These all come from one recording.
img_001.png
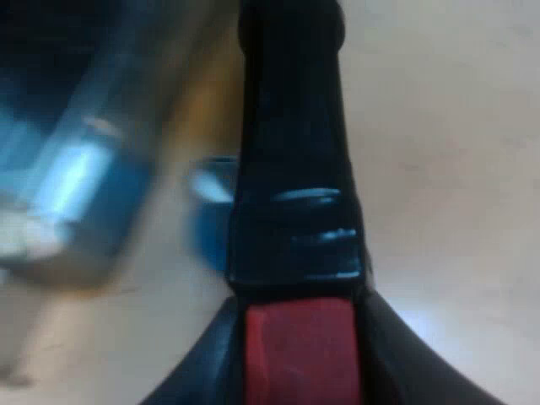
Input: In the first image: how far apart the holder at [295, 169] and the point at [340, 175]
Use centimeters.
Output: 0.9 centimetres
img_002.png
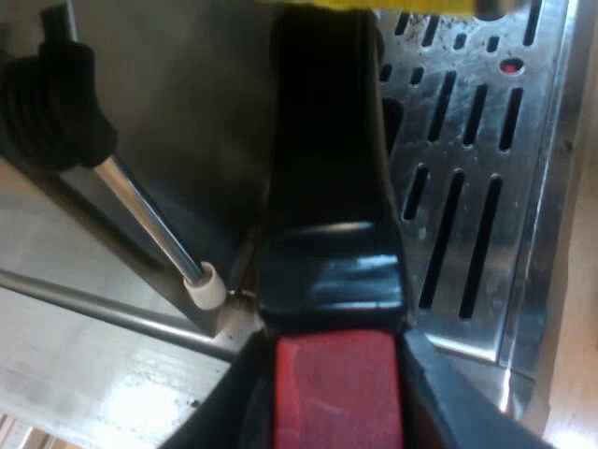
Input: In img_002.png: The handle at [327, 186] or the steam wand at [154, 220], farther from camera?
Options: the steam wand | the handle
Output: the steam wand
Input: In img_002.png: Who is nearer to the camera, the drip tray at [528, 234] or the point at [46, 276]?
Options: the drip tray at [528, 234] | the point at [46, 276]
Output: the drip tray at [528, 234]
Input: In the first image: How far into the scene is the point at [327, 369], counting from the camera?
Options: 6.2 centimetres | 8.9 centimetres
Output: 8.9 centimetres
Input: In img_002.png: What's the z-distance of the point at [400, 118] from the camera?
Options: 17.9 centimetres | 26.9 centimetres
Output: 26.9 centimetres
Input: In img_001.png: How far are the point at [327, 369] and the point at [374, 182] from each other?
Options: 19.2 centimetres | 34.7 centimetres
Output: 19.2 centimetres
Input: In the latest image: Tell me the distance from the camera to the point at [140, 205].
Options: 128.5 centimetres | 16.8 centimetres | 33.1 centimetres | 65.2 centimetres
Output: 16.8 centimetres
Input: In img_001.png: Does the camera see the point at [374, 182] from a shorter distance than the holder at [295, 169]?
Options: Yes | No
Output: No
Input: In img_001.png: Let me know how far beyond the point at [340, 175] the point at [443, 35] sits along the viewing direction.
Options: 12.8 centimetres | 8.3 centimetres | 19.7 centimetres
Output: 19.7 centimetres
